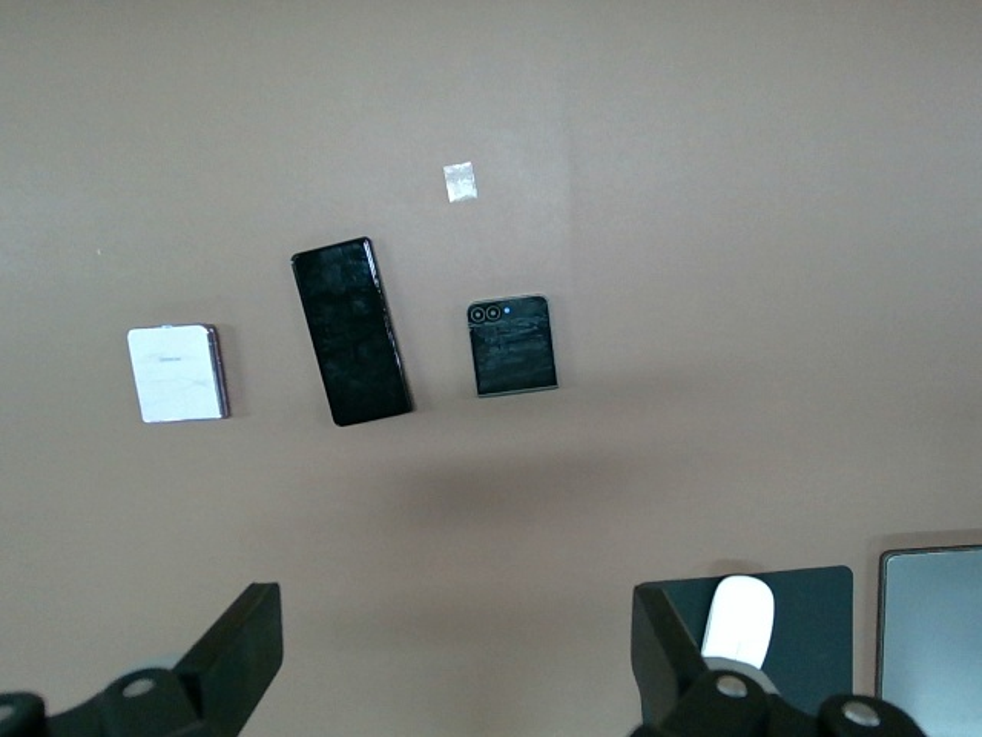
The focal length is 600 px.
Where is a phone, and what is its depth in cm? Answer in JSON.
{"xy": [339, 280], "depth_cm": 51.4}
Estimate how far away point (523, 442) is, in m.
0.542
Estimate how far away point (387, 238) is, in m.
0.515
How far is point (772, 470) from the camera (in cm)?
54.1
